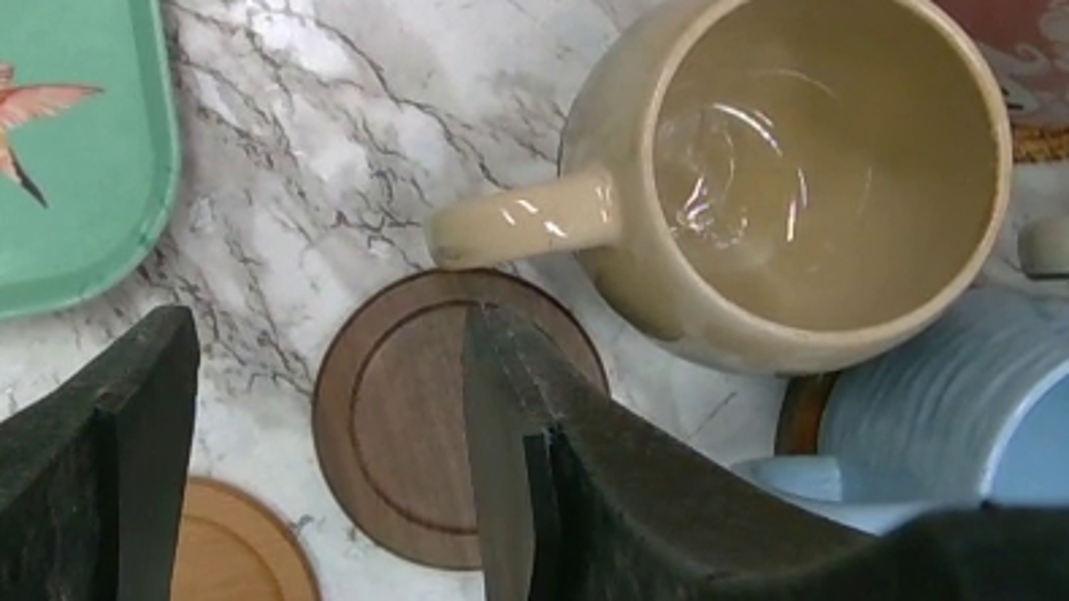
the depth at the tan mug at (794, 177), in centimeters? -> about 31 centimeters
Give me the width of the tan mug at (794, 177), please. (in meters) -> about 0.10 meters
